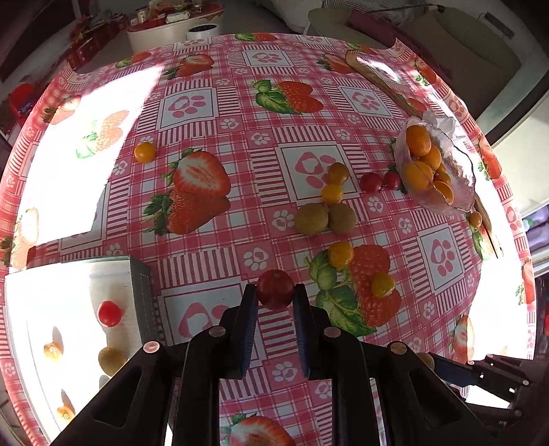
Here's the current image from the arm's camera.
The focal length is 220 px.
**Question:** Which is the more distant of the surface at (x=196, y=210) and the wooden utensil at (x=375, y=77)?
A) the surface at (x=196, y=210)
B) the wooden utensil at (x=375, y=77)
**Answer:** B)

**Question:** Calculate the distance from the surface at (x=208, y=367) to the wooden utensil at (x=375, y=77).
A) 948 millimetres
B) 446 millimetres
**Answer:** B)

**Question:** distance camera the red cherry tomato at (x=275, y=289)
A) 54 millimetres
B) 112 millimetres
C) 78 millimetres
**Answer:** B)

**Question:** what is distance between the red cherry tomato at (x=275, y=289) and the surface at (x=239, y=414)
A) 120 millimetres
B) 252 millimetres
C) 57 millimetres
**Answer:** A)

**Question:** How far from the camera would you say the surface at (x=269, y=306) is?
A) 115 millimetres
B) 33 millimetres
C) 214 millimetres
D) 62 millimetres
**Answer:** A)

